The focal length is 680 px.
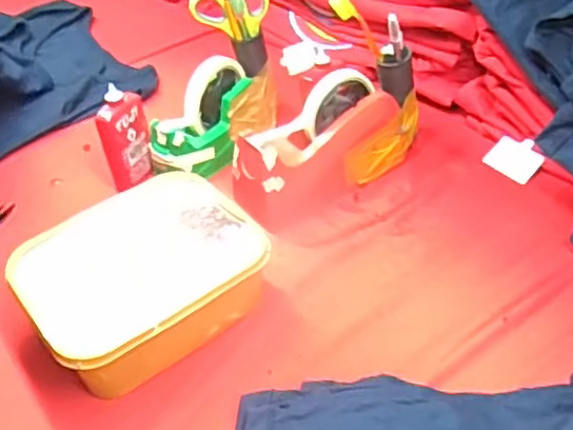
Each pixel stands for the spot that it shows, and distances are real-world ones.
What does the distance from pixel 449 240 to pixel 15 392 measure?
0.418 metres

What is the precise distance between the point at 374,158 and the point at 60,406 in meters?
0.394

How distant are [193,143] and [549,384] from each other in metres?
0.449

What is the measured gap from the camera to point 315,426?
1.653ft

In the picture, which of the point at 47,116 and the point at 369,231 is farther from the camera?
the point at 47,116

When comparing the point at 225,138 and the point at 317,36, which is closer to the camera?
the point at 225,138

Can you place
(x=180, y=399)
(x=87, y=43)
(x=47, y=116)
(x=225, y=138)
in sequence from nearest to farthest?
(x=180, y=399), (x=225, y=138), (x=47, y=116), (x=87, y=43)

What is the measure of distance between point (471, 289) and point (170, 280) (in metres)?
0.272

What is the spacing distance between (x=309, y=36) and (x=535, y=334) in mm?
580

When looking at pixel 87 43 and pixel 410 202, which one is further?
pixel 87 43

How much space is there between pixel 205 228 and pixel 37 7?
29.58 inches

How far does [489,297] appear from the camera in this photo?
23.94 inches

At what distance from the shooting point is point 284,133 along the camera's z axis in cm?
71.4

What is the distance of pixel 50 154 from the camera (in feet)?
2.786

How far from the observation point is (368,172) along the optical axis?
0.740 m

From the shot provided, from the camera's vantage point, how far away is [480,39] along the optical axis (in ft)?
2.368

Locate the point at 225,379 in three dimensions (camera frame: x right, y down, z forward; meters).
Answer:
(-0.050, 0.137, 0.564)

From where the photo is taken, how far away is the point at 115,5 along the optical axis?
3.844 feet

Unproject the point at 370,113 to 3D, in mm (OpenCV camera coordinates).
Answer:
(89, -108, 716)

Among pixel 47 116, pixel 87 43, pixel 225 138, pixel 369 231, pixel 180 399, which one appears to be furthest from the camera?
pixel 87 43

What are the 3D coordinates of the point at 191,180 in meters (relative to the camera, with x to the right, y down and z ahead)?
(-0.094, -0.034, 0.677)

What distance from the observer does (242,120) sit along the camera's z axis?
2.614 ft

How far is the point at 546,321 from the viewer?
583mm
